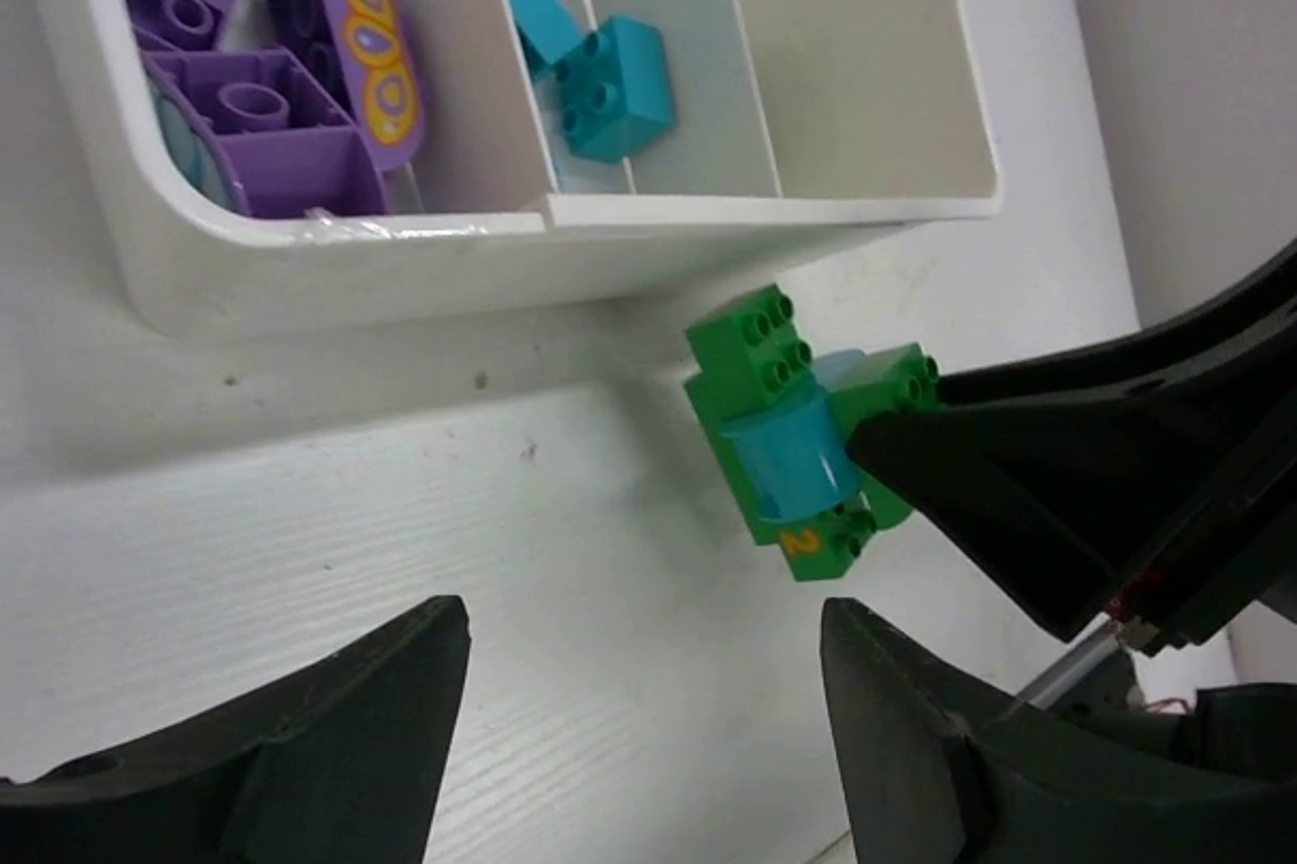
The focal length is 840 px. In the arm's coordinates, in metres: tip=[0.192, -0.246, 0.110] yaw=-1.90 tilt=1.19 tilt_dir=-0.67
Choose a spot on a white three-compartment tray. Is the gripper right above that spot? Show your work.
White three-compartment tray: pixel (833, 118)
Going straight down, the gripper lands at: (409, 635)
Error right in the image: about 0.140 m
Error up in the image: about 0.202 m
Image right, in the arm's axes = (cos(yaw), sin(yaw)) = (cos(-1.90), sin(-1.90)) = (-0.323, -0.946)
Image up, in the arm's axes = (-sin(yaw), cos(yaw)) = (0.946, -0.323)
Move = error right * image right + error up * image up = 0.140 * (-0.323, -0.946) + 0.202 * (0.946, -0.323) = (0.146, -0.198) m
Target = tip + move = (0.192, -0.246) + (0.146, -0.198) = (0.338, -0.444) m
Distance to move = sqrt(0.146^2 + (-0.198)^2) = 0.246 m
Lined up (within 0.02 m)? 0.246 >= 0.02, so no
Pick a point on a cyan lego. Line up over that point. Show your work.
Cyan lego: pixel (619, 112)
Going straight down, the gripper lands at: (409, 635)
Error right in the image: about 0.042 m
Error up in the image: about 0.161 m
Image right, in the arm's axes = (cos(yaw), sin(yaw)) = (cos(-1.90), sin(-1.90)) = (-0.323, -0.946)
Image up, in the arm's axes = (-sin(yaw), cos(yaw)) = (0.946, -0.323)
Move = error right * image right + error up * image up = 0.042 * (-0.323, -0.946) + 0.161 * (0.946, -0.323) = (0.139, -0.092) m
Target = tip + move = (0.192, -0.246) + (0.139, -0.092) = (0.331, -0.338) m
Distance to move = sqrt(0.139^2 + (-0.092)^2) = 0.167 m
Already lined up (within 0.02 m)? 0.167 >= 0.02, so no
